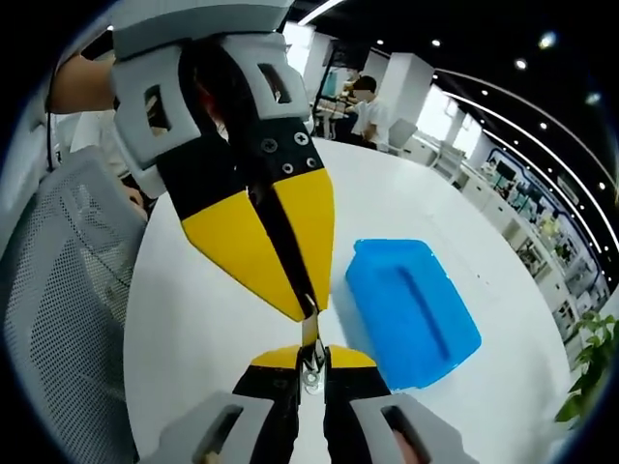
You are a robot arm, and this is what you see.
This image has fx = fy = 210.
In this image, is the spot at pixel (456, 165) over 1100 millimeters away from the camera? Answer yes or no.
Yes.

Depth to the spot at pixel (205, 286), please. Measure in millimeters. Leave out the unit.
193

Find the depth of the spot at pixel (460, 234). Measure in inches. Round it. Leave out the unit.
18

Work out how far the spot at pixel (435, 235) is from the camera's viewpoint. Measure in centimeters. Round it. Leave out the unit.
40

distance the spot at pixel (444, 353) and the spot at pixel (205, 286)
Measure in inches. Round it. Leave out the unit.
12

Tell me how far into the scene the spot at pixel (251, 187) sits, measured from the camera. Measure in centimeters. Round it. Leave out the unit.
6

